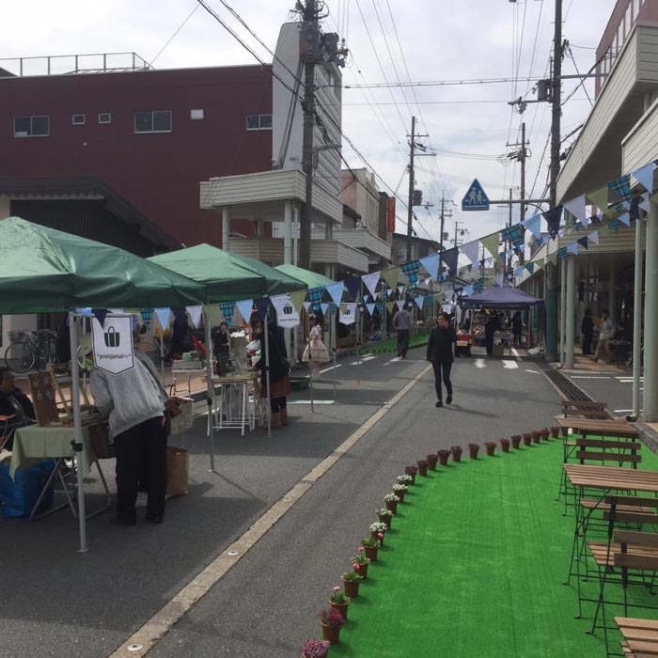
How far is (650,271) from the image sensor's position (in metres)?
11.2

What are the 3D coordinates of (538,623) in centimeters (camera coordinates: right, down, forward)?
(128, 181, 429)

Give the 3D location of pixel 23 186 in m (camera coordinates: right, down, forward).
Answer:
(-9.11, -4.25, 20.84)

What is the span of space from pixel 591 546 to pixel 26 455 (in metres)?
4.84

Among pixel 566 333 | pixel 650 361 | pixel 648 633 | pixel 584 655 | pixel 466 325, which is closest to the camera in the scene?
pixel 648 633

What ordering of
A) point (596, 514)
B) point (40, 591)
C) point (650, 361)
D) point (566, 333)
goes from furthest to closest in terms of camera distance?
point (566, 333), point (650, 361), point (596, 514), point (40, 591)

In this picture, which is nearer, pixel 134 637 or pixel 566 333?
pixel 134 637

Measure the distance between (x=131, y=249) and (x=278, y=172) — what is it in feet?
19.2

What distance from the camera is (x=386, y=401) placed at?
584 inches

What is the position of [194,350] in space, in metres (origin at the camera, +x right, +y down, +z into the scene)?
(-4.39, 0.69, 22.72)

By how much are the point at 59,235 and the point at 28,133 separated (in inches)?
1362

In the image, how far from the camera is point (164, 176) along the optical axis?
1387 inches

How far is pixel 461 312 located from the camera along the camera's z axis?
37594 mm

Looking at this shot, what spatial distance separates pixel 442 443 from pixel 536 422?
2.76 metres

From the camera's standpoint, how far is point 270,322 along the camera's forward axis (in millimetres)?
11383

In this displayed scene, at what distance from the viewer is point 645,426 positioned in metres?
11.0

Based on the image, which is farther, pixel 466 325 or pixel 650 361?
pixel 466 325

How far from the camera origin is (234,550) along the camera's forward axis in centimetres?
573

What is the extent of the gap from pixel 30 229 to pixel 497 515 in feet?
16.4

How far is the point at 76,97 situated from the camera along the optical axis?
3625 cm

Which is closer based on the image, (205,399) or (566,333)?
(205,399)

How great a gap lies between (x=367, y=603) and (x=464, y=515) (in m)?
2.23

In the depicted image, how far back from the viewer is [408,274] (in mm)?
12359
